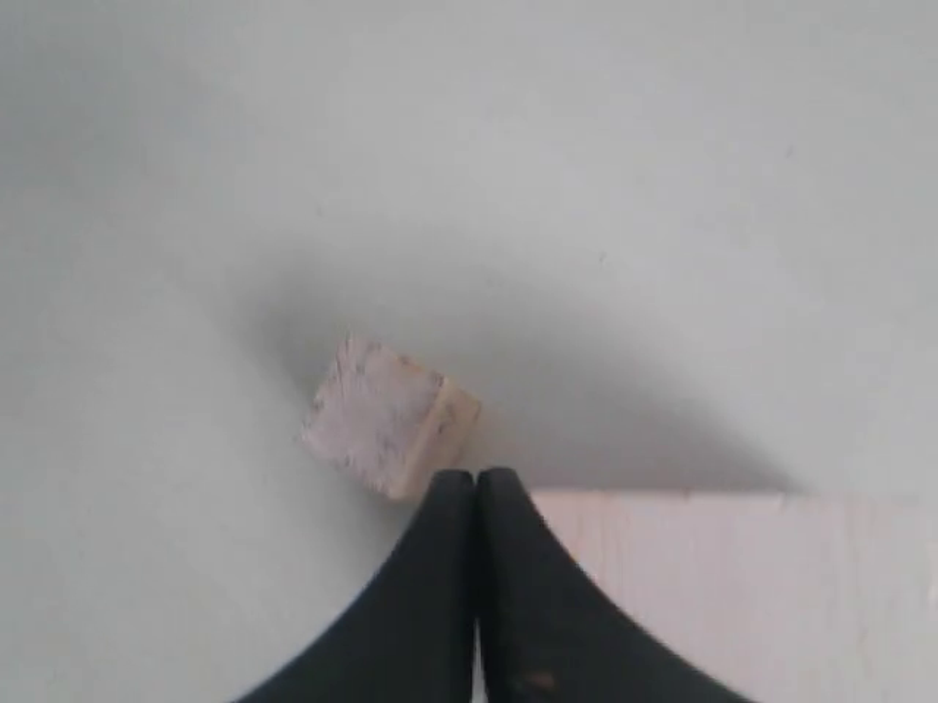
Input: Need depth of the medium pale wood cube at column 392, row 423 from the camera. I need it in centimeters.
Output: 22.3
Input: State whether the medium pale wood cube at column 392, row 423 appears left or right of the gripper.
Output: left
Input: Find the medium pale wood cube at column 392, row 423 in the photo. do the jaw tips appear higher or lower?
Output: lower
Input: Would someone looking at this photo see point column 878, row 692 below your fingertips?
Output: yes
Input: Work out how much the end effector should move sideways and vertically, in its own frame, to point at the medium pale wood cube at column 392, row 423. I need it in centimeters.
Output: left: 2.3 and down: 3.3
